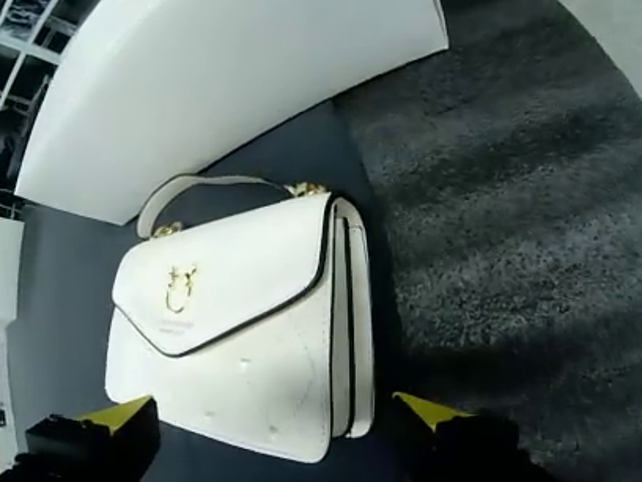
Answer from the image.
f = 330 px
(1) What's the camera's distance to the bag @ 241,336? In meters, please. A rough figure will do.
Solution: Approx. 0.15 m
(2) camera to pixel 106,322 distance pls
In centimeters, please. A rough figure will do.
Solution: Approx. 33 cm
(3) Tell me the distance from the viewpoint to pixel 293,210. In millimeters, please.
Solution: Approx. 159 mm
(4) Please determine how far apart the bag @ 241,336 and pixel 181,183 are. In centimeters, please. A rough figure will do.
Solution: Approx. 19 cm
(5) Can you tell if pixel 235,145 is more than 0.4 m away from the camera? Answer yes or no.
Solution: No
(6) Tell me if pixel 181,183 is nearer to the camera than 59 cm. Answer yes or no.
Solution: Yes
